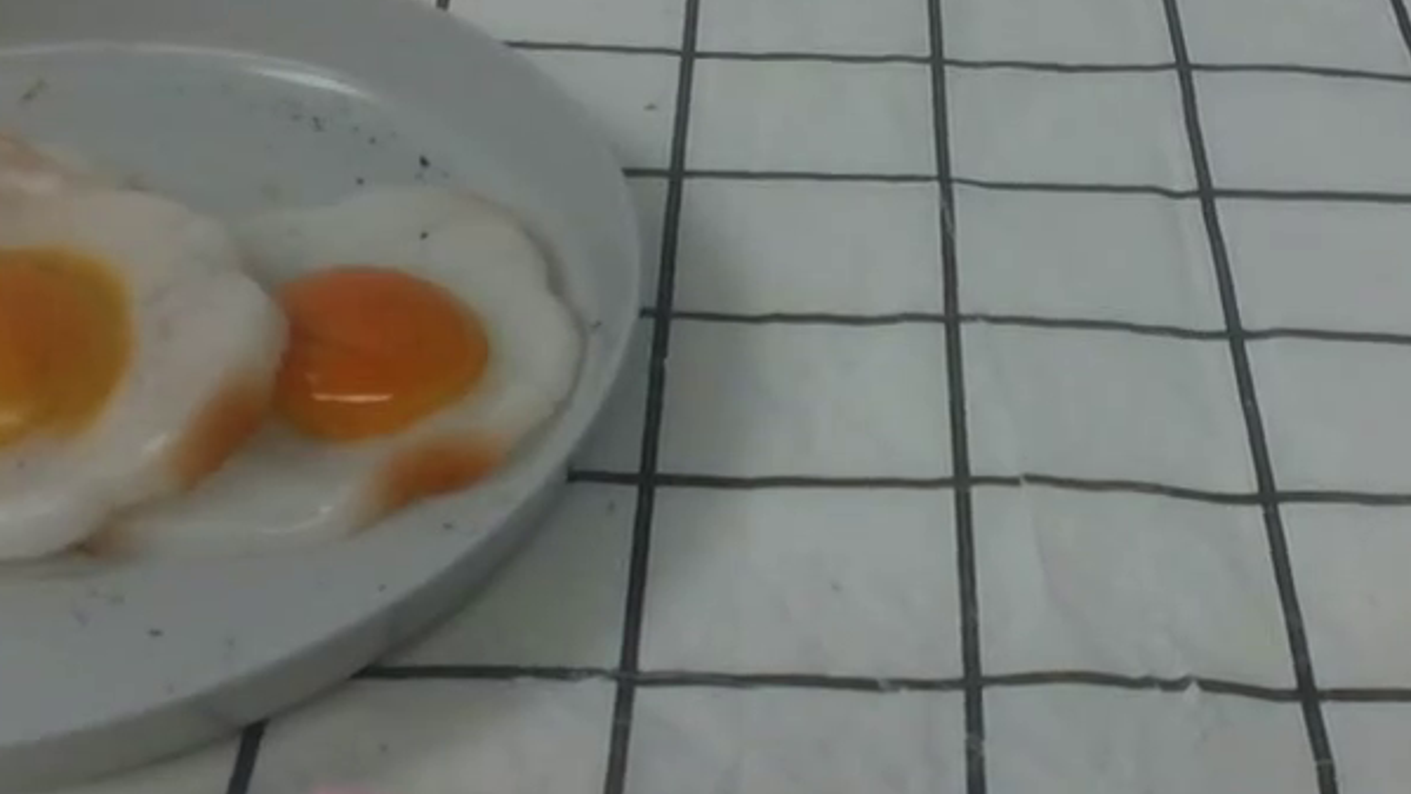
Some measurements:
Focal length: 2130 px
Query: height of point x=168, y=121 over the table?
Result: roughly 0 mm
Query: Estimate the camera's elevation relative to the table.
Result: roughly 223 mm
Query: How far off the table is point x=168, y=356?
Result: roughly 19 mm
